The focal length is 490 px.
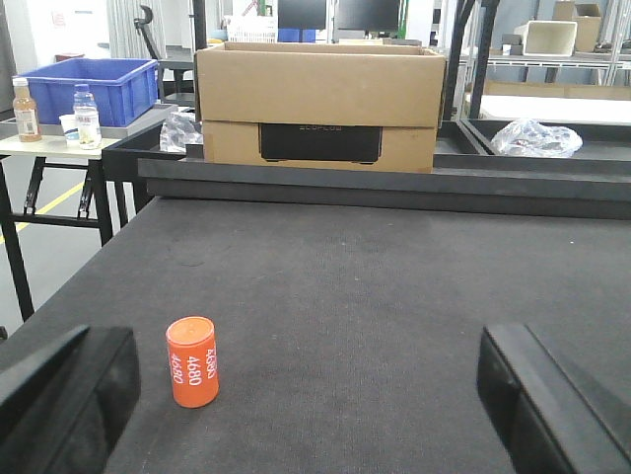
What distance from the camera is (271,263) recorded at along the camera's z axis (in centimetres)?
77.5

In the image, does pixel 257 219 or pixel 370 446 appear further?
pixel 257 219

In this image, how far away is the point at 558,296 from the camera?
0.707 m

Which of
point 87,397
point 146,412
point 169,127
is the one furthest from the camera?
point 169,127

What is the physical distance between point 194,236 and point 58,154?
842mm

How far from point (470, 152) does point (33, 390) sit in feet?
5.443

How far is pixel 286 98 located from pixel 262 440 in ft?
2.111

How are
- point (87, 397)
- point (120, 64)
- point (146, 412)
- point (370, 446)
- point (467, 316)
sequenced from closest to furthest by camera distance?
point (87, 397) < point (370, 446) < point (146, 412) < point (467, 316) < point (120, 64)

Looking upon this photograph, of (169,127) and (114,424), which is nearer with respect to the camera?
(114,424)

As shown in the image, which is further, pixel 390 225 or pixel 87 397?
pixel 390 225

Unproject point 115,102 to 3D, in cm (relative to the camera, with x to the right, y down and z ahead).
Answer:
(-61.8, -37.6, 159.2)

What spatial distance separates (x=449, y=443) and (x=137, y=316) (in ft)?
1.325

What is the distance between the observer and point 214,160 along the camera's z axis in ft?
3.274

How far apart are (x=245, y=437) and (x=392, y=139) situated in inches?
26.00

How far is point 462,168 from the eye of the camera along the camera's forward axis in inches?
47.39

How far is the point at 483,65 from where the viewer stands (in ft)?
6.086

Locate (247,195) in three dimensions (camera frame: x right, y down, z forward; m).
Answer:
(-0.120, -0.047, 1.004)

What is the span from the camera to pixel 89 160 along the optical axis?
1.495 metres

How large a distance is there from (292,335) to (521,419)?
536 mm

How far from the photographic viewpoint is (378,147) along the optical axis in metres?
0.975

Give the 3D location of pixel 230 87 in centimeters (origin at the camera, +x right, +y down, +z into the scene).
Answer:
(-14.5, -24.8, 93.1)

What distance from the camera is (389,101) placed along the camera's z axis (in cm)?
93.0

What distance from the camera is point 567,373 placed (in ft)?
0.294
